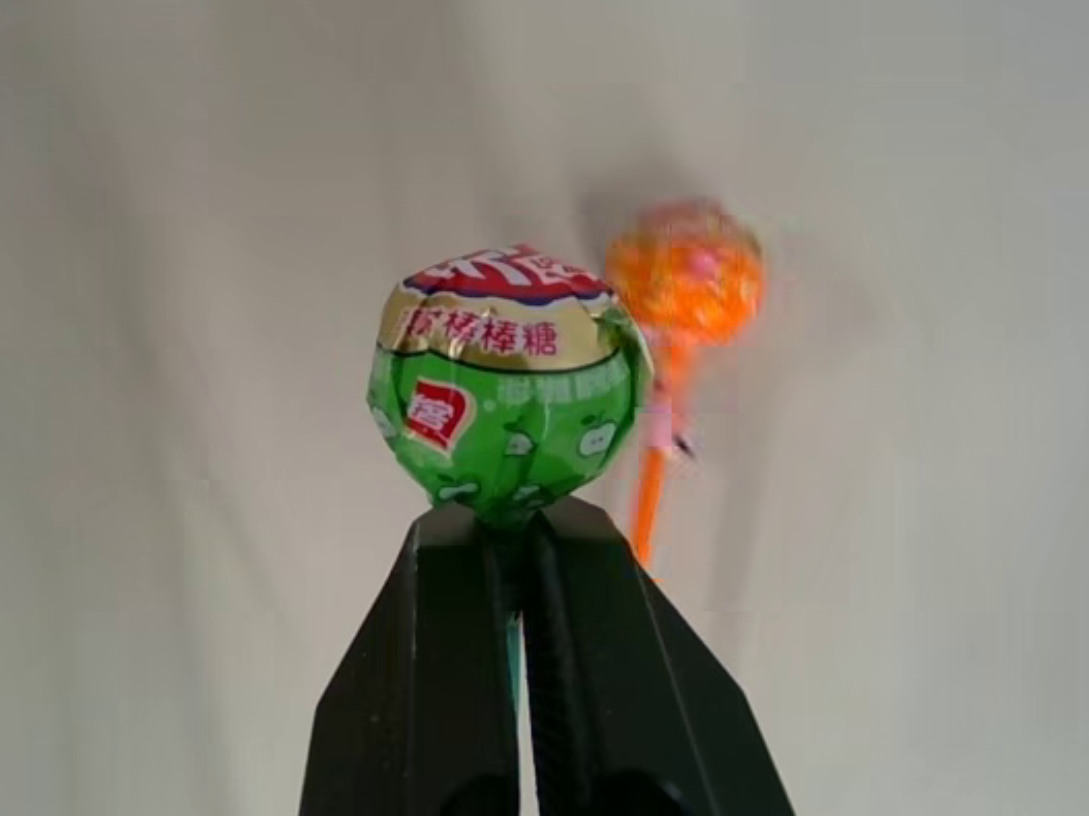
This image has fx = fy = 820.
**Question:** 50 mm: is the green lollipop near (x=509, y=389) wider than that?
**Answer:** No.

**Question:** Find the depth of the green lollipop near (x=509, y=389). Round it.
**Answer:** 8 cm.

